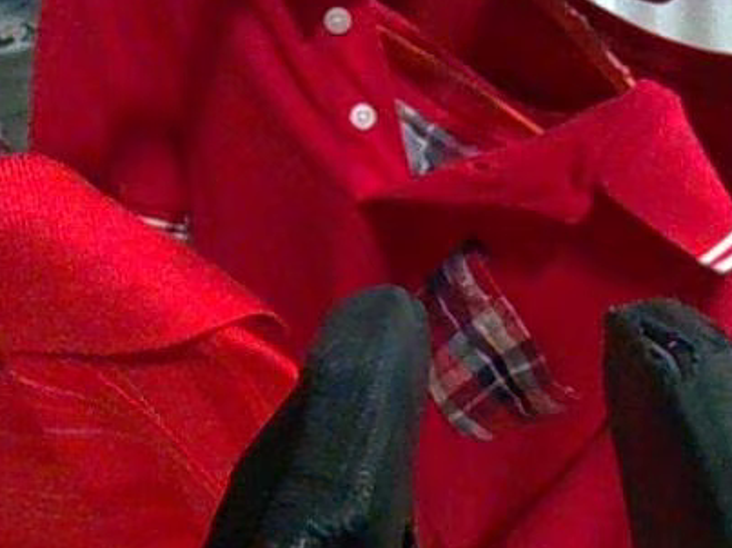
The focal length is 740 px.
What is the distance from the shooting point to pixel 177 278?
19.6 cm

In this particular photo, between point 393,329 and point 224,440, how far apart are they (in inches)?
5.16

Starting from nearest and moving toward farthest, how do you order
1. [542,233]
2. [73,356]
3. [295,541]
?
[295,541] → [73,356] → [542,233]

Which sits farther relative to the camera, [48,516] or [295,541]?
[48,516]

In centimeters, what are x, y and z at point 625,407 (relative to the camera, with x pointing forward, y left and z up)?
(8.7, -3.2, -1.6)

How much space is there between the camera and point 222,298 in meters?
0.197

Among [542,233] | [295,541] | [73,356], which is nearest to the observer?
[295,541]

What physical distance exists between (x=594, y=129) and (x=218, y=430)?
0.490 feet

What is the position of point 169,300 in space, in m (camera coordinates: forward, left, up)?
(0.192, 0.049, -0.007)

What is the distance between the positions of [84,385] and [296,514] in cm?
15.6

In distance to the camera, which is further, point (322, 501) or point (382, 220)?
point (382, 220)

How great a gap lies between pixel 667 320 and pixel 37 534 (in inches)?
9.24

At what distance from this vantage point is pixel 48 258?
188 millimetres

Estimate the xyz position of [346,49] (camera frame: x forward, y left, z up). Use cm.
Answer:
(30.9, 0.8, 9.4)

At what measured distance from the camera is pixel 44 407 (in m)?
0.213

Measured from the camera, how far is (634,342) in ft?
0.272

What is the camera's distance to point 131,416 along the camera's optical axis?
20.7 cm

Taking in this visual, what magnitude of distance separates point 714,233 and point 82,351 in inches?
7.41

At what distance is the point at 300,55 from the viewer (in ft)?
1.029

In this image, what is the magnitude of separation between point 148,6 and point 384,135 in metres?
0.117

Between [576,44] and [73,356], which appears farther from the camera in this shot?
[576,44]

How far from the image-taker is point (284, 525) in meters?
0.063

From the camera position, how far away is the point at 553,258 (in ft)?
0.920
